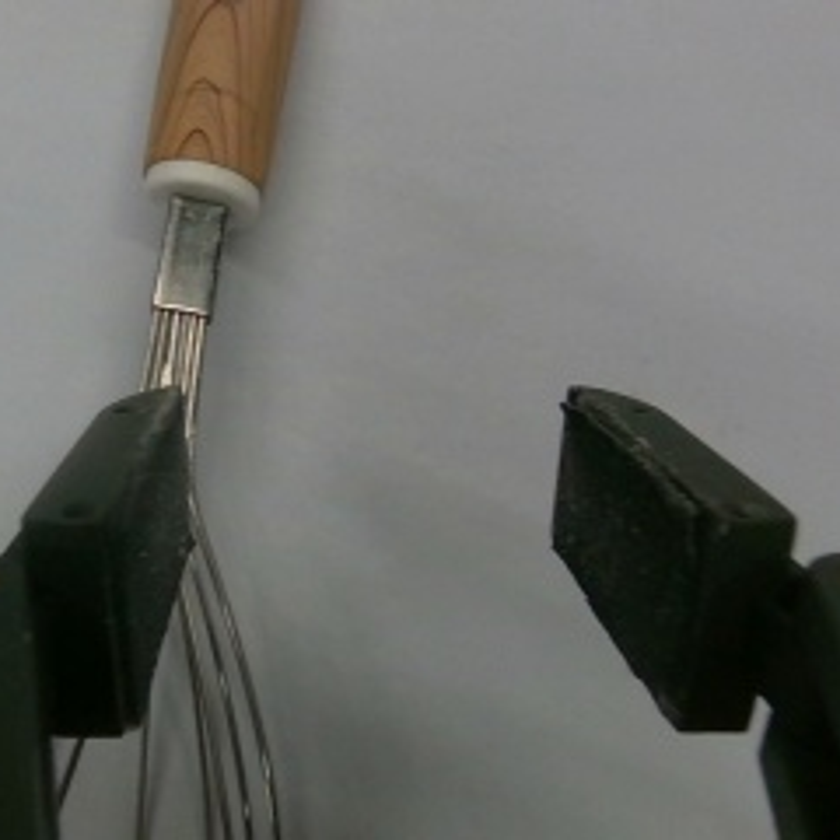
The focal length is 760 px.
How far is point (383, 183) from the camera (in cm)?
14.9
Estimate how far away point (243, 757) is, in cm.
12.9
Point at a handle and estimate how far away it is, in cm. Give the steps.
Position in the image: (225, 50)
Edge pixels: (159, 90), (279, 113)
Span in pixels = sqrt((279 - 159)**2 + (113 - 90)**2) = 122 px
Physical span ~ 2.1 cm
Depth = focal length * physical span / span in pixels = 760 * 2.1 / 122 = 13.1 cm
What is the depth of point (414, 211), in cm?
14.8
